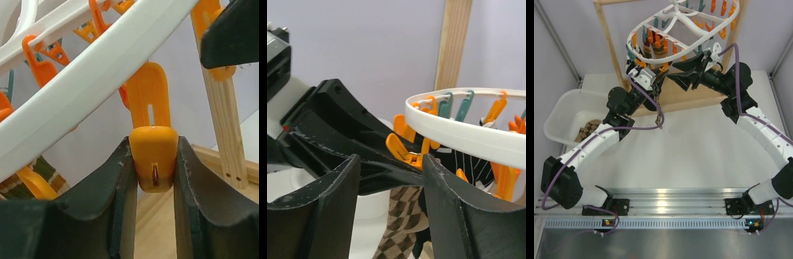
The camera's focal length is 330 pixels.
Prompt: Pixel (x=237, y=238): less than 2.4 cm from camera? Reply YES or NO.
Response: NO

Prompt: what is the distance from camera to pixel (x=174, y=39) minus the distance to pixel (x=104, y=168)
Use centimetres. Leave out the unit.
Response: 51.6

Prompt: From where this photo was taken, how far away is pixel (x=204, y=237) in centimetres? Leave out the unit.
Response: 6.8

Prompt: Give the depth of pixel (x=144, y=91) relative to the camera. Use centimetres. Leave out the unit.
Response: 12.3

Prompt: For this photo, is pixel (x=182, y=106) or pixel (x=51, y=30) closer to the camera?
Response: pixel (x=51, y=30)

